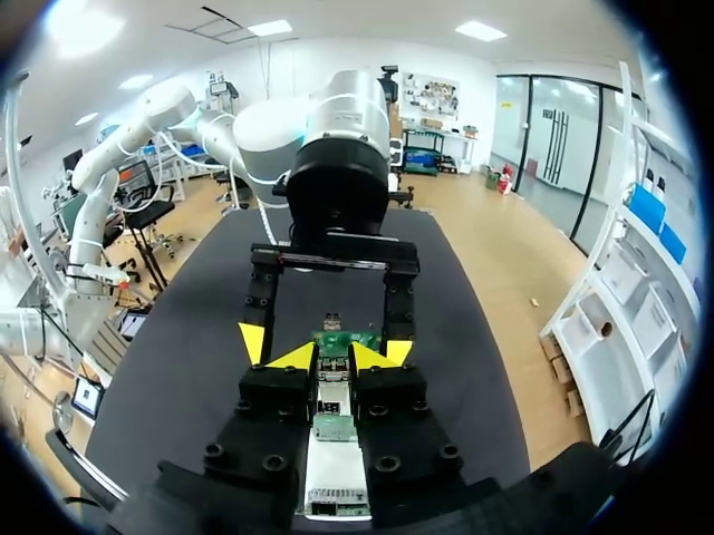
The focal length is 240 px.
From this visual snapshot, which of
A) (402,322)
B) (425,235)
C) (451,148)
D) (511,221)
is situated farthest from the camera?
(451,148)

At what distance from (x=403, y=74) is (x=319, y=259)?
13.107ft

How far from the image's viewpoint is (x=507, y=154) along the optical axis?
10.423 ft

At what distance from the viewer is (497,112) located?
300.9 centimetres

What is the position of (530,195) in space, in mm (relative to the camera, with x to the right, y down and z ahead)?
(3131, -1065, 2882)

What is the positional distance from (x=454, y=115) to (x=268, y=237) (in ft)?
13.456

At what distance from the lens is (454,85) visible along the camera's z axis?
2.786m

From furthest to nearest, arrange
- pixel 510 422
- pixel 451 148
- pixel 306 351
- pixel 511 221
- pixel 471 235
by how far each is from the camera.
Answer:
pixel 451 148 → pixel 511 221 → pixel 471 235 → pixel 510 422 → pixel 306 351

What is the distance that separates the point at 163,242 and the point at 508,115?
5346 mm

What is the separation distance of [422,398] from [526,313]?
67.53 inches

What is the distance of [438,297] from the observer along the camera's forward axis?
1.389 feet

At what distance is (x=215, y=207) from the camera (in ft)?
8.745

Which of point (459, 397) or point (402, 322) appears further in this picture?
point (459, 397)

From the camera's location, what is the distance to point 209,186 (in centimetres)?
338.6

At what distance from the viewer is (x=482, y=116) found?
10.148 feet

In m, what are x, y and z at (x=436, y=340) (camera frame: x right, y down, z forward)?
(0.154, 0.132, 0.346)

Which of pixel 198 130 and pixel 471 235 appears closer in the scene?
pixel 198 130

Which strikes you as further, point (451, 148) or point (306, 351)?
point (451, 148)

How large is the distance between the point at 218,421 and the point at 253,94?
4083 millimetres

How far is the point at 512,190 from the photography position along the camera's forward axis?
315.7 centimetres

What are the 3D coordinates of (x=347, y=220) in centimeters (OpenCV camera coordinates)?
(0.4, -2.7, 16.1)

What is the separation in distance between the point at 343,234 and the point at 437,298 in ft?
1.062

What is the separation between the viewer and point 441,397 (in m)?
0.266
